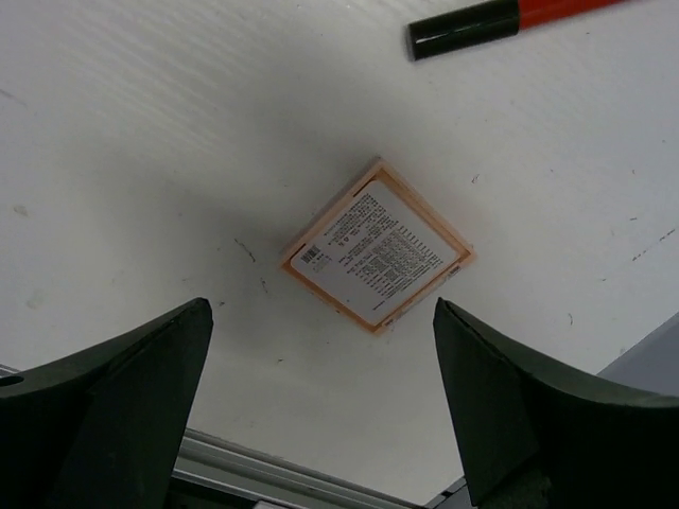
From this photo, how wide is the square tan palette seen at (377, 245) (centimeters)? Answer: 7.1 cm.
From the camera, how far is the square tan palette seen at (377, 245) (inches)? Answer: 7.9 in.
